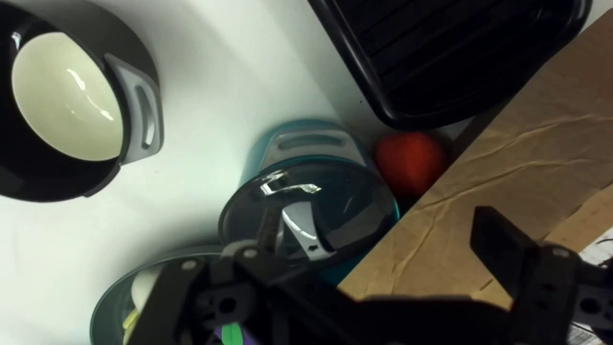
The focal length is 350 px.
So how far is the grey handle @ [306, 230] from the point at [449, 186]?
~3.5 in.

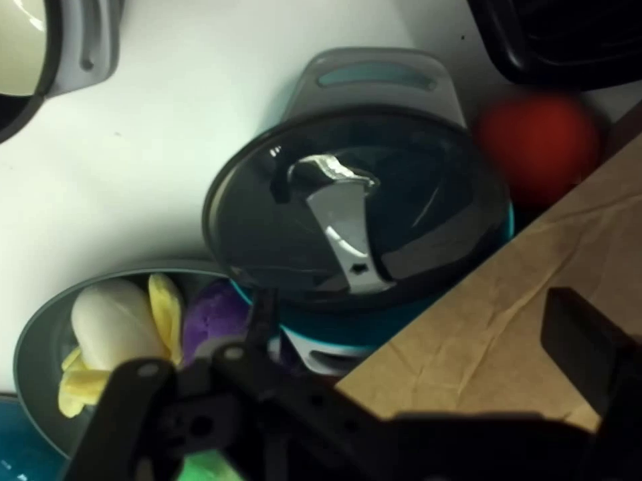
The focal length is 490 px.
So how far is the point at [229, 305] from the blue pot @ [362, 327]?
~3.2 in.

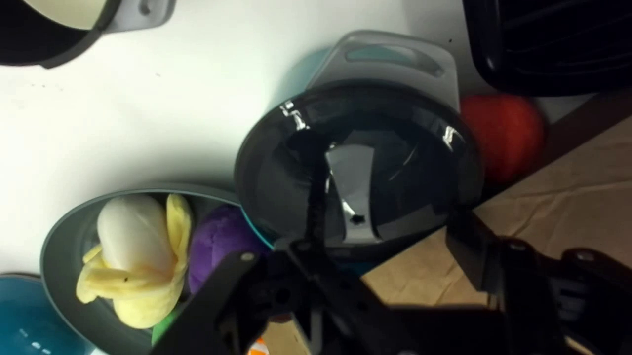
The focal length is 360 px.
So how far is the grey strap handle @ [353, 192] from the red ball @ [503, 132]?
~4.0 in.

